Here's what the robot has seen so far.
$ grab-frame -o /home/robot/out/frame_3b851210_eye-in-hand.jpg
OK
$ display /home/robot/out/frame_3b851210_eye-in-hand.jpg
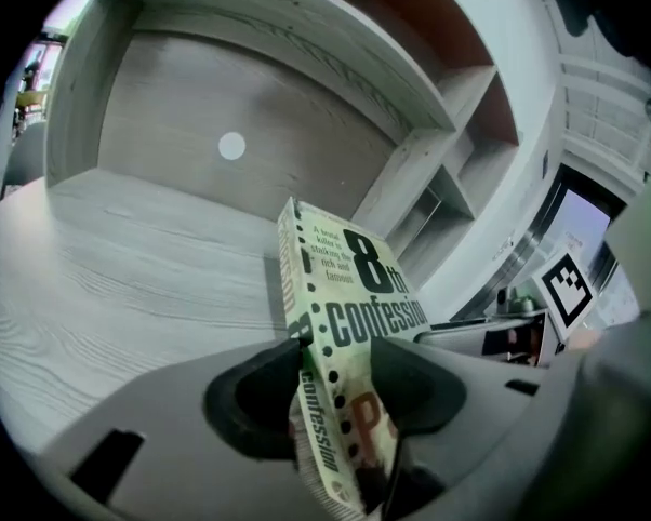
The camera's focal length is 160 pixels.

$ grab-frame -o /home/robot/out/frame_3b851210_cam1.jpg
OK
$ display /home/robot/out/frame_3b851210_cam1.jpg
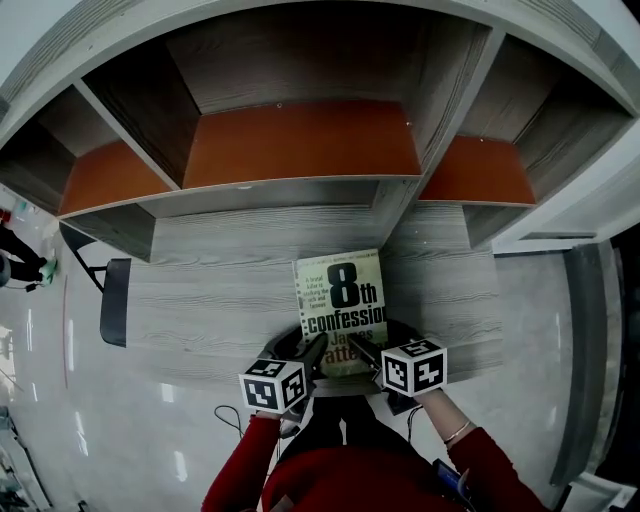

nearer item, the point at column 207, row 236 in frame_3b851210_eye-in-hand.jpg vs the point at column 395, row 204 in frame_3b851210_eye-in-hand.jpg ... The point at column 207, row 236 in frame_3b851210_eye-in-hand.jpg.
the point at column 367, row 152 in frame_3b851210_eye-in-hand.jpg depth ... 30 centimeters.
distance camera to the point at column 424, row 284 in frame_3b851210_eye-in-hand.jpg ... 44 centimeters.
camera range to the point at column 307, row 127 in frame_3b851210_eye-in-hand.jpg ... 25 centimeters.
